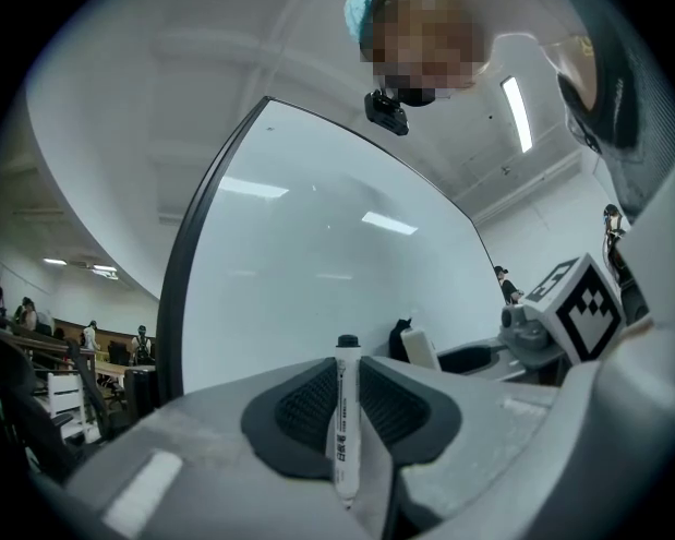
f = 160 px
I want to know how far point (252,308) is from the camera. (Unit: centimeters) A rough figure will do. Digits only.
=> 12
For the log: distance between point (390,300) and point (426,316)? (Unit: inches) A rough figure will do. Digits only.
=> 3
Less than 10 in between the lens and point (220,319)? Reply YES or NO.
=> YES
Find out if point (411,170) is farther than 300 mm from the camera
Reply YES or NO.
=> YES
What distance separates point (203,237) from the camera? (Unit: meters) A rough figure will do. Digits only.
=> 0.11
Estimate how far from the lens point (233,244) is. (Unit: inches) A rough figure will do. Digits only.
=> 5
